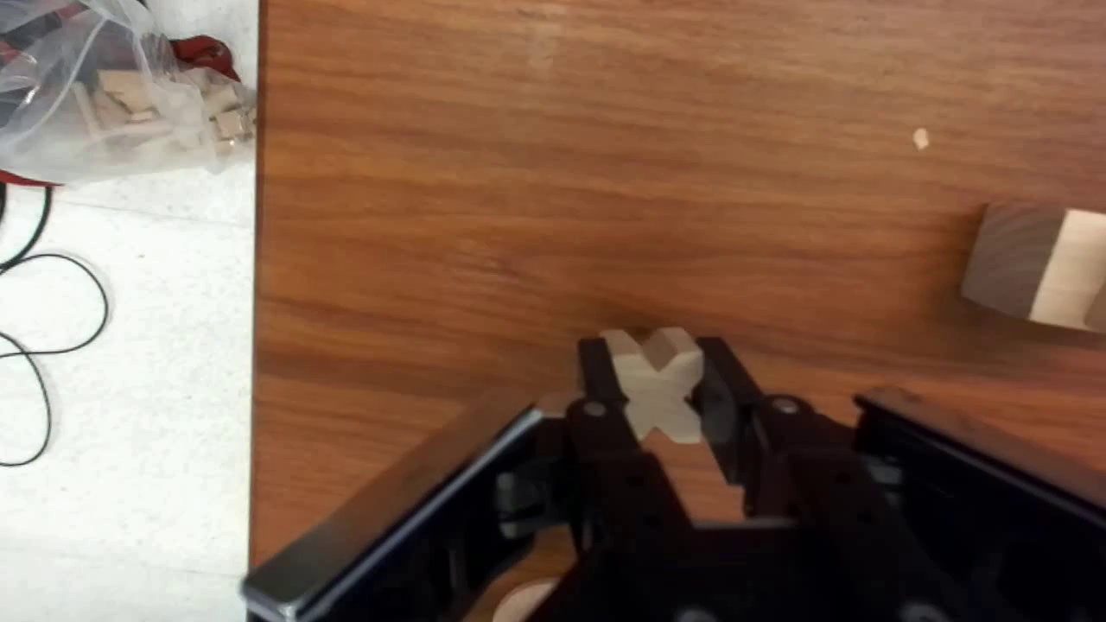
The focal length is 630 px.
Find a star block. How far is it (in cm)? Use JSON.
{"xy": [662, 392], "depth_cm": 16.1}
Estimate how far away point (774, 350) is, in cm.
19.5
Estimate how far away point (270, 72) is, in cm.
17.8
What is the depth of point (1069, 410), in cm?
19.8
